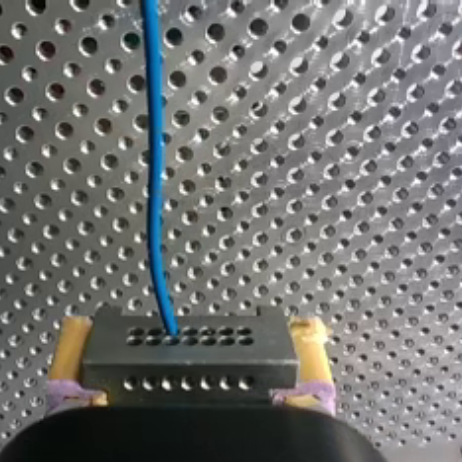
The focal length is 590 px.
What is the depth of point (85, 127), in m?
0.30
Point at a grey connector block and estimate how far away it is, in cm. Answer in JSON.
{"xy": [188, 362], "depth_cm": 11.2}
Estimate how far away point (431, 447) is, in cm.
47.8
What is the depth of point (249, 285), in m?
0.37
